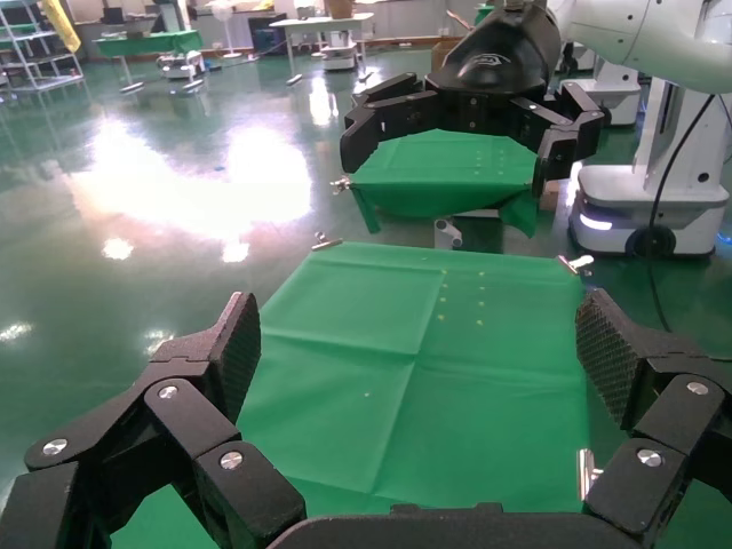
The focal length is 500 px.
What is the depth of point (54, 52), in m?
6.31
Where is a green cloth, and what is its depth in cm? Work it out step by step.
Location: (180, 42)
Opposite edges: (100, 48), (202, 40)
Apparent size = sqrt((202 - 100)^2 + (48 - 40)^2) = 102 px
True size ≈ 126.5 cm
Distance = focal length * true size / apparent size = 500 * 126.5 / 102 = 620.1 cm
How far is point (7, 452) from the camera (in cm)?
149.8
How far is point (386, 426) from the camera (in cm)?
70.3
